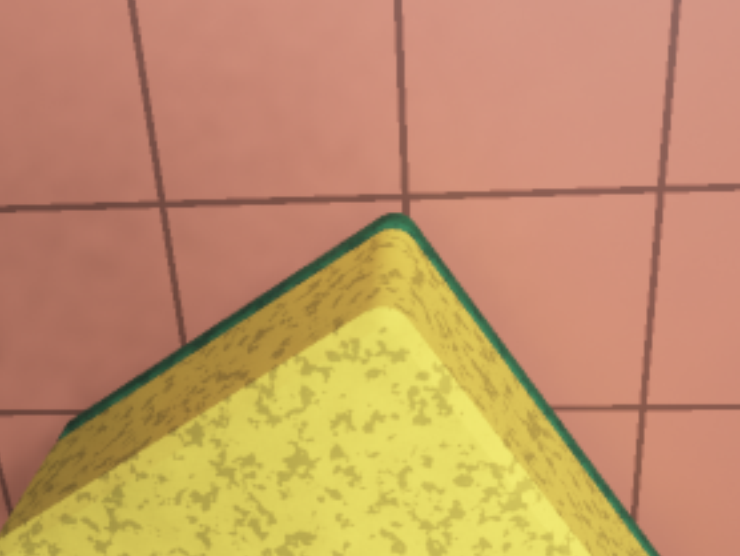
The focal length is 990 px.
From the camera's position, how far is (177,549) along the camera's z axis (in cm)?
13.7

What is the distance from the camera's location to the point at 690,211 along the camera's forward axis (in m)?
0.150

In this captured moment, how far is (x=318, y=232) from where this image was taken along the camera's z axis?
0.155 meters

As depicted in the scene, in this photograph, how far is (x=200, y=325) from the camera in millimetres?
163

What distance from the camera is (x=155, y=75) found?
147 millimetres

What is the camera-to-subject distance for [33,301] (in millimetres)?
163

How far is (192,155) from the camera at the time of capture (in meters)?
0.151

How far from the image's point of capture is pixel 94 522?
136 mm
